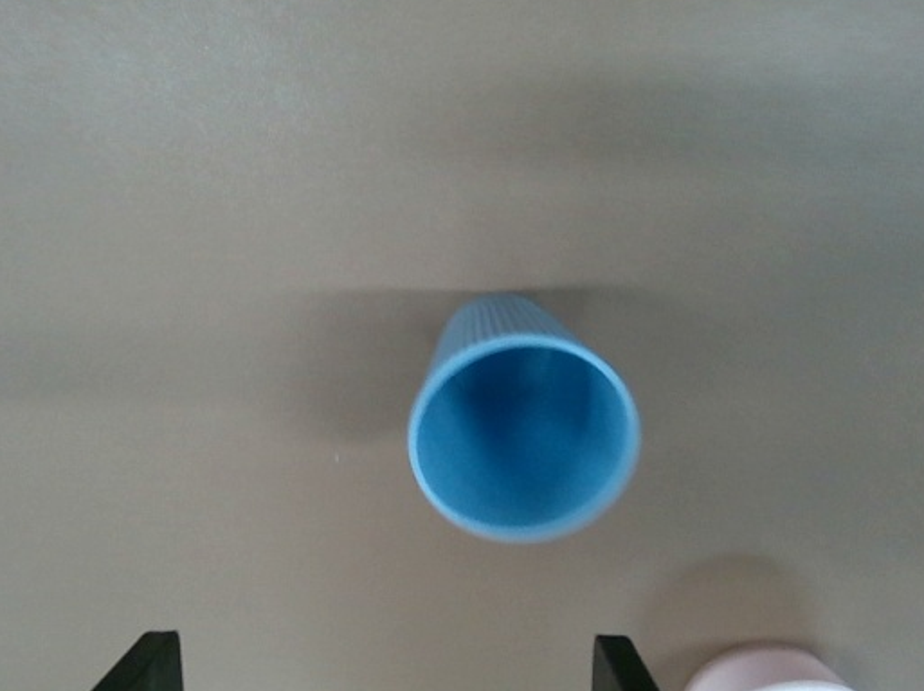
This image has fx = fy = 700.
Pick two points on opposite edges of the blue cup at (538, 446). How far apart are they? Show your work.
Real span ≈ 8.7 cm
Endpoints: (431, 366), (611, 501)
Span in pixels = sqrt((611 - 431)^2 + (501 - 366)^2) = 225 px
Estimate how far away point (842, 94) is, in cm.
30.3
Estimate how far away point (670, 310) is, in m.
0.343
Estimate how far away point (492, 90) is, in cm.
30.1
